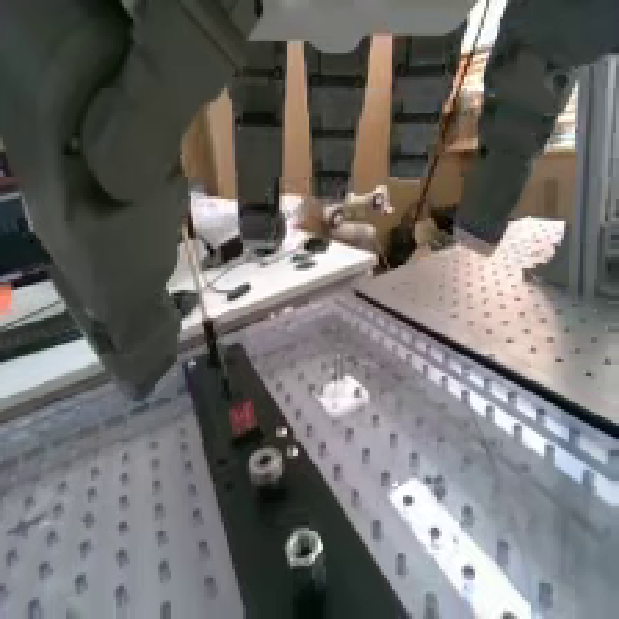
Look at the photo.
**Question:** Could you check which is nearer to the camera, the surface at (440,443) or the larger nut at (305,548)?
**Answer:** Looks like the larger nut at (305,548).

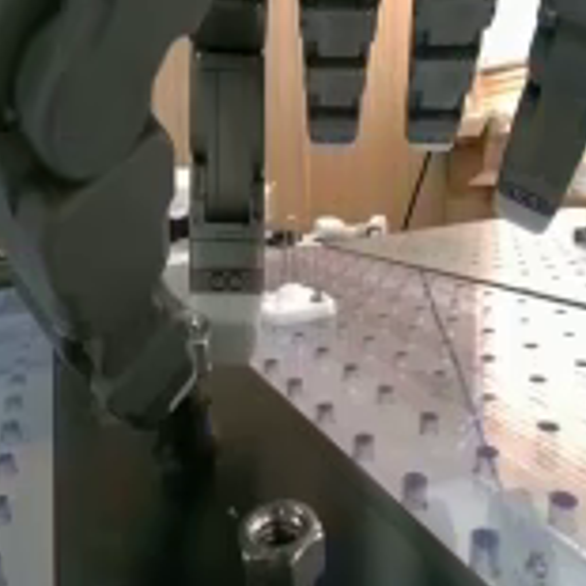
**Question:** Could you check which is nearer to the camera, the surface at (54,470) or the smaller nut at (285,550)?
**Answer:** Looks like the smaller nut at (285,550).

